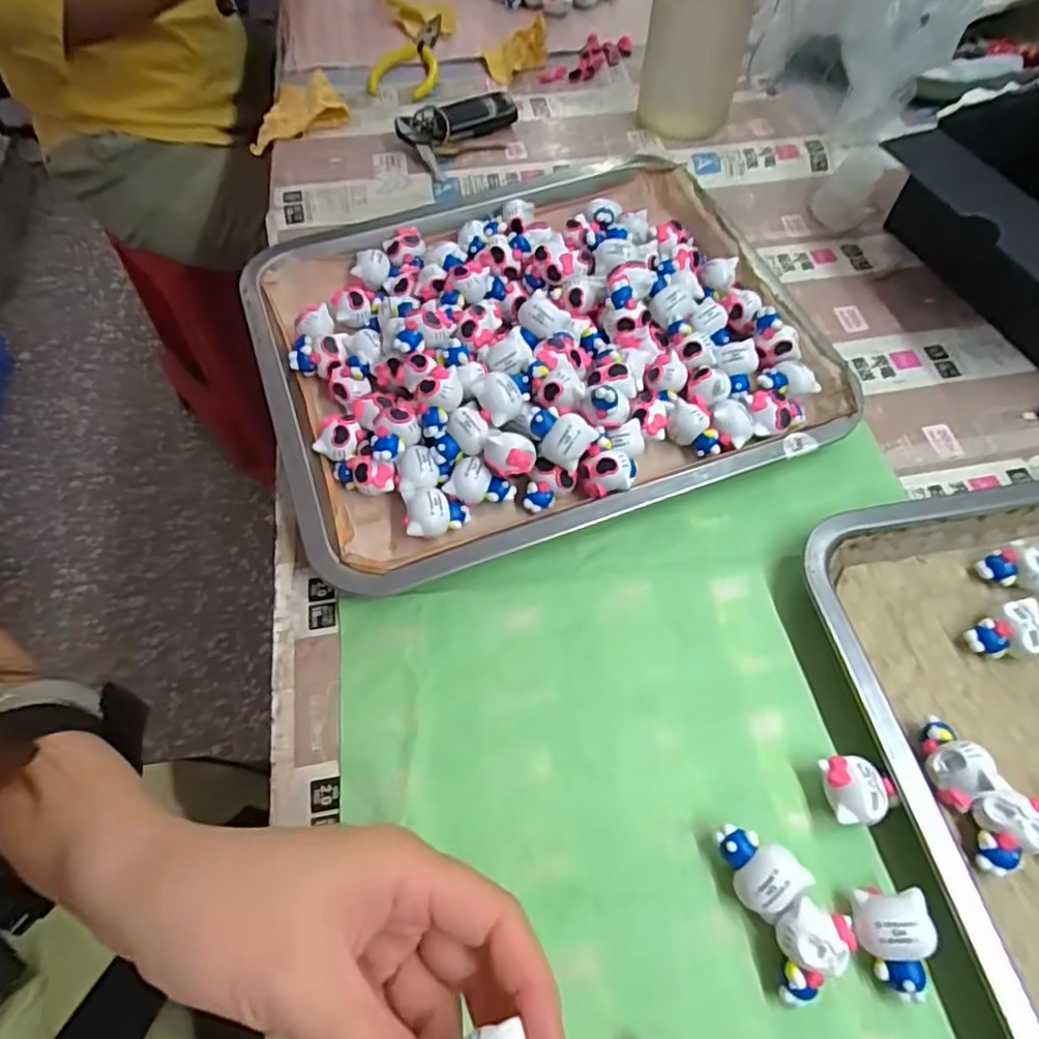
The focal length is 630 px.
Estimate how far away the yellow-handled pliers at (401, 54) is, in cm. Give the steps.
Edge pixels: (424, 21), (423, 99)
True size across the line of sight ≈ 6.3 cm
Size in the image = √((424 - 423)² + (99 - 21)²) = 78 px
Depth = focal length · true size / size in the image = 630 · 6.3 / 78 = 50.9 cm
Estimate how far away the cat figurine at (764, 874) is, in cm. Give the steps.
Edge pixels: (718, 831), (791, 903)
True size across the line of sight ≈ 4.0 cm
Size in the image = √((791 - 718)² + (903 - 831)²) = 103 px
Depth = focal length · true size / size in the image = 630 · 4.0 / 103 = 24.5 cm
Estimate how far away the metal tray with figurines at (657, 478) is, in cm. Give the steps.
Edge pixels: (298, 535), (838, 352)
True size across the line of sight ≈ 33.4 cm
Size in the image = √((838 - 298)² + (535 - 352)²) = 570 px
Depth = focal length · true size / size in the image = 630 · 33.4 / 570 = 36.9 cm
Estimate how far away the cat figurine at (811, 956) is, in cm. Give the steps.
Edge pixels: (805, 894), (805, 1005)
True size across the line of sight ≈ 4.0 cm
Size in the image = 1005 - 894 = 111 px
Depth = focal length · true size / size in the image = 630 · 4.0 / 111 = 22.7 cm
